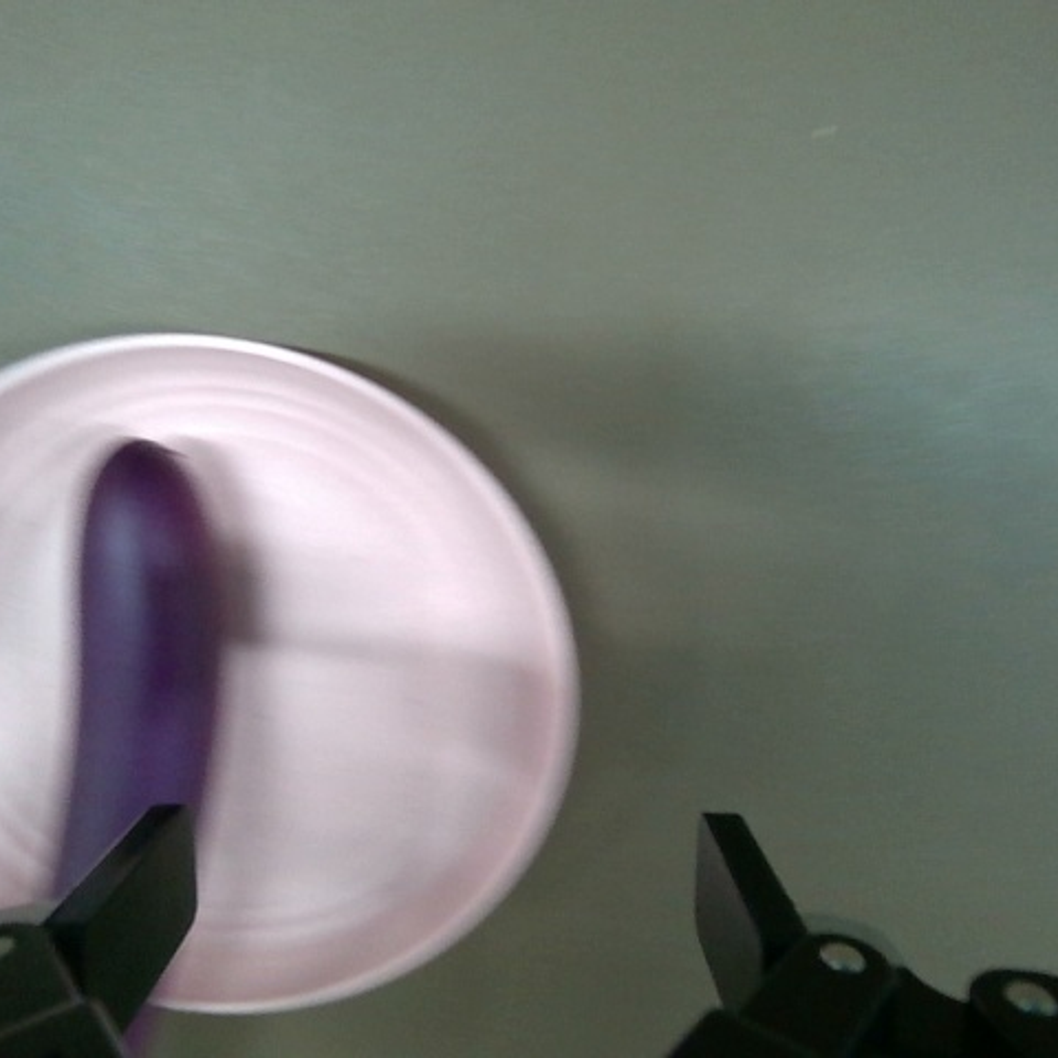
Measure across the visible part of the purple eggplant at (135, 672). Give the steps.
Real size ≈ 3.2 cm
Endpoints: (80, 668), (216, 680)
Size in pixels = √((216 - 80)² + (680 - 668)²) = 137 px
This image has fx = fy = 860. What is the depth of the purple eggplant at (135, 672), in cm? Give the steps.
Distance from the camera = focal length · real size / size in pixels = 860 · 3.2 / 137 = 20.1 cm
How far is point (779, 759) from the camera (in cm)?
26.7
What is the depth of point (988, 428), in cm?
24.4
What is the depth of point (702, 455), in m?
0.24
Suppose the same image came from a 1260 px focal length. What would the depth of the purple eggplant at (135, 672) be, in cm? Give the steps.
Distance from the camera = focal length · real size / size in pixels = 1260 · 3.2 / 137 = 29.4 cm
